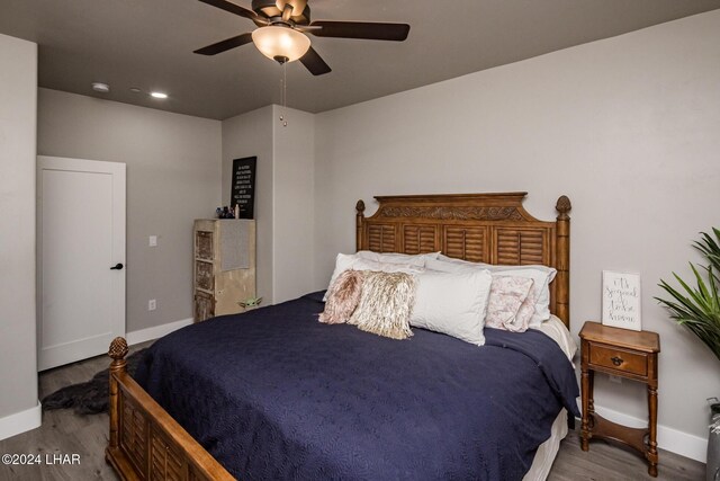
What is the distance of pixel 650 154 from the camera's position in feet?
7.81

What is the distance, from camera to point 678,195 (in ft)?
7.57

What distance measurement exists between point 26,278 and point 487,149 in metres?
3.52

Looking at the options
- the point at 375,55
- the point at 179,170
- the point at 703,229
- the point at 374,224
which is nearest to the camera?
the point at 703,229

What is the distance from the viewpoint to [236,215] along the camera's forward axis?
14.2ft

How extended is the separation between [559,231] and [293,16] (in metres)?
2.16

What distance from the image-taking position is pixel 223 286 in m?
4.13

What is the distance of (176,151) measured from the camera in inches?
179

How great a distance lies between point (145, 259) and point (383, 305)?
3243mm

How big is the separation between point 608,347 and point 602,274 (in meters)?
0.52

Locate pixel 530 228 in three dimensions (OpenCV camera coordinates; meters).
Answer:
(1.25, -0.09, 2.83)

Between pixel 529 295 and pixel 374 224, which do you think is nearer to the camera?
pixel 529 295

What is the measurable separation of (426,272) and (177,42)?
7.60ft

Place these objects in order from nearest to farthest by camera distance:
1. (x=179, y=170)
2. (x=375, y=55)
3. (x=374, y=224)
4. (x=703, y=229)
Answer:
(x=703, y=229) < (x=375, y=55) < (x=374, y=224) < (x=179, y=170)

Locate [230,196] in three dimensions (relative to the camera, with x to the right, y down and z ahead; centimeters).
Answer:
(-161, -55, 478)

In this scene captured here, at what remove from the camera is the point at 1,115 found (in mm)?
2523

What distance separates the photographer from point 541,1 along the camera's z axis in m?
2.06

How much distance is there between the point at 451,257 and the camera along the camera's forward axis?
3232 mm

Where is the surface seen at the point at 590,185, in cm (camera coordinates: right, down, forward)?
(156, -37, 261)

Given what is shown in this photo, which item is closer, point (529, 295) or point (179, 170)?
point (529, 295)

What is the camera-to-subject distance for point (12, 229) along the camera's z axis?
261 centimetres

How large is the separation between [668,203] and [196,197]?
15.1 feet
